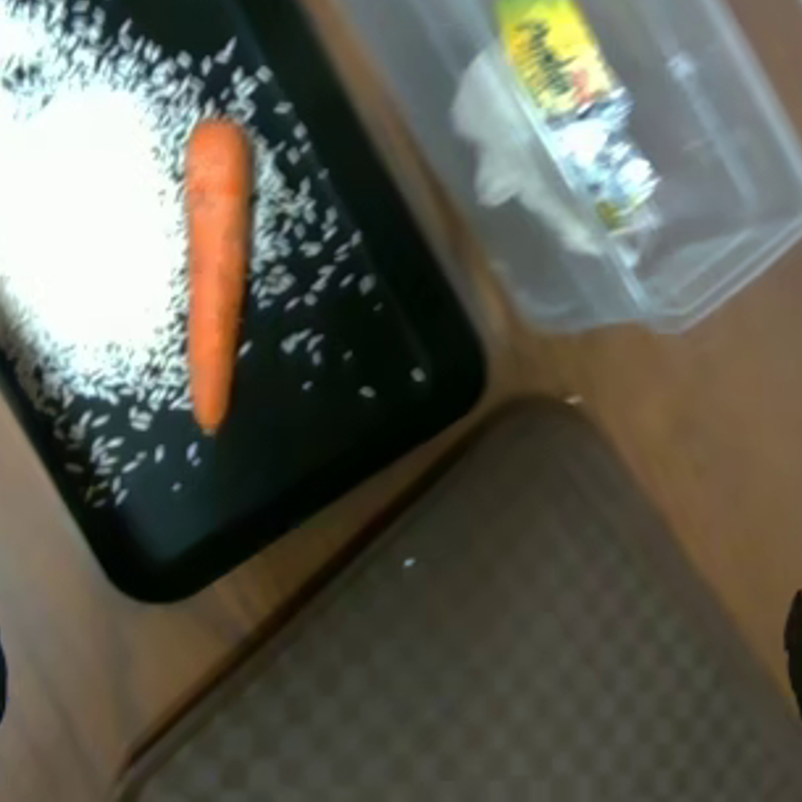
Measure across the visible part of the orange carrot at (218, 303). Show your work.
Real size ≈ 13.1 cm
Edge pixels: (218, 119), (218, 429)
Apparent size = 429 − 119 = 310 px
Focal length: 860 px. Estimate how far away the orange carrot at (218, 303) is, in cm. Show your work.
Depth = focal length × real size ÷ apparent size = 860 × 13.1 ÷ 310 = 36.3 cm
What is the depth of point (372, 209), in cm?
39.5
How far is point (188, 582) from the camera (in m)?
0.346
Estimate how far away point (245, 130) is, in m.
0.394
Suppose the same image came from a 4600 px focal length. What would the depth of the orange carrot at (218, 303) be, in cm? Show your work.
Depth = focal length × real size ÷ apparent size = 4600 × 13.1 ÷ 310 = 194.4 cm
